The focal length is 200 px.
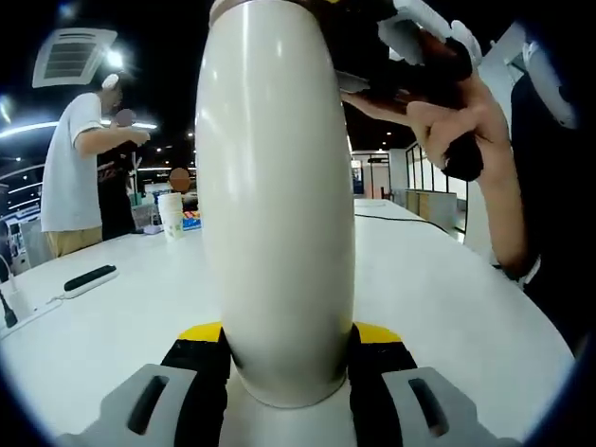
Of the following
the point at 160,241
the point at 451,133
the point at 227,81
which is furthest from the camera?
the point at 160,241

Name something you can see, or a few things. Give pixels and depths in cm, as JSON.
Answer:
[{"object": "desk", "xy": [450, 309], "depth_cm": 13.9}, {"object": "cup", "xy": [278, 195], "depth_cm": 6.4}]

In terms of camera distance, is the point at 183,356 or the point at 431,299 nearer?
the point at 183,356

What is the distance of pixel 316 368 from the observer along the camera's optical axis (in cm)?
7.6

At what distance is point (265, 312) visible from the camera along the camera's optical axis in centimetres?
6.9

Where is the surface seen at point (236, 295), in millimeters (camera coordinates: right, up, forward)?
(-24, -28, 71)

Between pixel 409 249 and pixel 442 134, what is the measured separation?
0.257 m

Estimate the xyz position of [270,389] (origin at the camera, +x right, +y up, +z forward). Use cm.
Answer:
(-1.5, -8.5, 7.7)

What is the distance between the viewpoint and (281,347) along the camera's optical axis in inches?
2.82

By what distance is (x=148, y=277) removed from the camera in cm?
25.7

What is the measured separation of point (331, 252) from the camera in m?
0.072

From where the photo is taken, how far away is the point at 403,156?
5.528m

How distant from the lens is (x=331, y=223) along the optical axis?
0.071 m

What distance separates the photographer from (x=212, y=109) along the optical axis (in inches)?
2.50

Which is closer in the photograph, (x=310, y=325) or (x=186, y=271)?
(x=310, y=325)

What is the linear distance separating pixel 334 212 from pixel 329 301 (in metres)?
0.034

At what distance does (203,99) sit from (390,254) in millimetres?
326
